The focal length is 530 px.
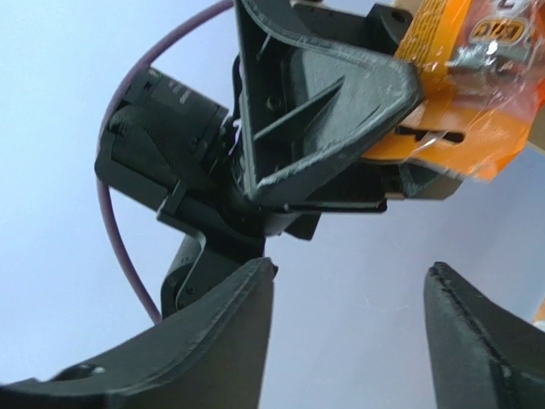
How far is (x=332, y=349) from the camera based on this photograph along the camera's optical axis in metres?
0.834

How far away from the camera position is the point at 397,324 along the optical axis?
82.4 centimetres

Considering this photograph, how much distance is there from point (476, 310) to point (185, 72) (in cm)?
68.7

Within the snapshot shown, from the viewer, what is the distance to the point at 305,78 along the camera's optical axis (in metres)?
0.205

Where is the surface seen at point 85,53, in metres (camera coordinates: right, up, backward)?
(-0.240, 0.198, -0.726)

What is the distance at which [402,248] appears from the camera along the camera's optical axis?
79.8 centimetres

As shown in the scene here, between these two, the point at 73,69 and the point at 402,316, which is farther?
the point at 402,316

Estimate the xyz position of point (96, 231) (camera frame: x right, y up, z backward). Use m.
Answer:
(-0.241, -0.038, -0.778)

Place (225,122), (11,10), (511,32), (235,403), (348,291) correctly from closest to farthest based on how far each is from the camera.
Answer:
(235,403) < (511,32) < (225,122) < (11,10) < (348,291)

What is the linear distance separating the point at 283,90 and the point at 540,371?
0.567ft

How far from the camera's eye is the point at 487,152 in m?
0.152

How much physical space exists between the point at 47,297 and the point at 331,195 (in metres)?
0.686

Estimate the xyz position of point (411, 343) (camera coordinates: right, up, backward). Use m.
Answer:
(0.228, -0.226, -0.830)

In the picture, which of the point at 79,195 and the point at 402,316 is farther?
the point at 402,316

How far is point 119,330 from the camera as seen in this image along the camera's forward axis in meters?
0.812

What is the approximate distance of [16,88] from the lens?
2.399ft

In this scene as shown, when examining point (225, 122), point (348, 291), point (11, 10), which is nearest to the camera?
point (225, 122)

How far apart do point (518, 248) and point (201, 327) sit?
0.804m

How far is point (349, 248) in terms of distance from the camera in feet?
2.619

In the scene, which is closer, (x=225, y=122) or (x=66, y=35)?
(x=225, y=122)

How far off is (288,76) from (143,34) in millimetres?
561

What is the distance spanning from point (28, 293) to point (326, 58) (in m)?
0.722

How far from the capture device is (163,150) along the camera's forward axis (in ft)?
0.964
